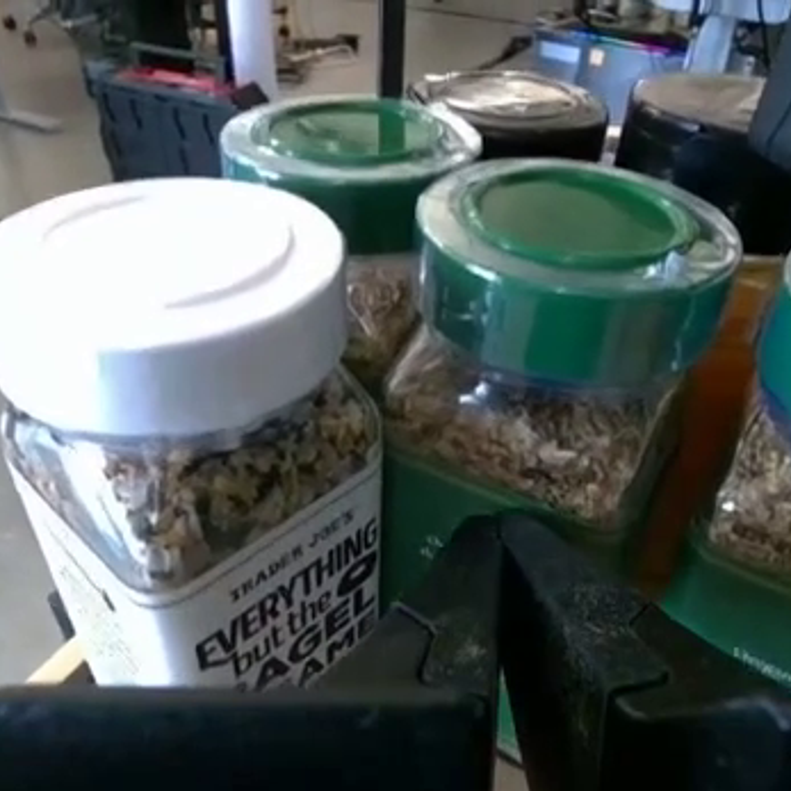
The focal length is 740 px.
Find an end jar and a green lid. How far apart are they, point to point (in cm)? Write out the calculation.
End jar: pixel (190, 425), depth ≈ 7.9 cm
Green lid: pixel (580, 254), depth ≈ 8.9 cm
Difference in the image plane ≈ 4.9 cm
Depth difference = 8.9 - 7.9 = 1.0 cm
Straight-line distance = √(difference in the image plane² + depth difference²) = √(4.9² + 1.0²) = 5.0 cm
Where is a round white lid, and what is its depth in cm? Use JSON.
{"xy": [153, 288], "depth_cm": 7.9}
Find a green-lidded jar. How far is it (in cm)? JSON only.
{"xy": [356, 151], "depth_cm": 11.6}
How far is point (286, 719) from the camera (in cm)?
3.4
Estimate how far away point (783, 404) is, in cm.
9.0
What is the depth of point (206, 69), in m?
2.138
